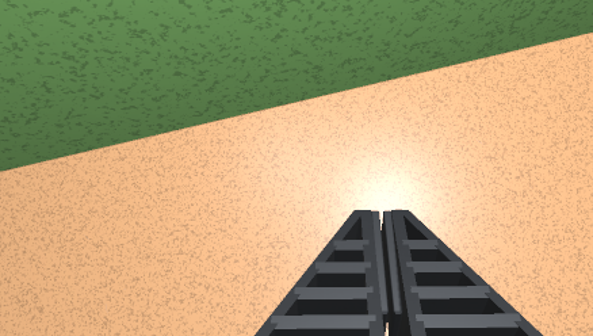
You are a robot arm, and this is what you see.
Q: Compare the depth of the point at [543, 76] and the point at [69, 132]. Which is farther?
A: point at [69, 132]
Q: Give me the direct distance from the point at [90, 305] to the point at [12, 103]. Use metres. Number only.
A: 0.467
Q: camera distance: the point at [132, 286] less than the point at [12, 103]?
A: Yes.
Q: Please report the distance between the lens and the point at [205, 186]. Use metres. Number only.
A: 0.445
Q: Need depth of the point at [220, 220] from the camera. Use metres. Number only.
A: 0.433
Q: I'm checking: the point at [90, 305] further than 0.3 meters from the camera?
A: Yes.
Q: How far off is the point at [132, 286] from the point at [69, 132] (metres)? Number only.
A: 0.535
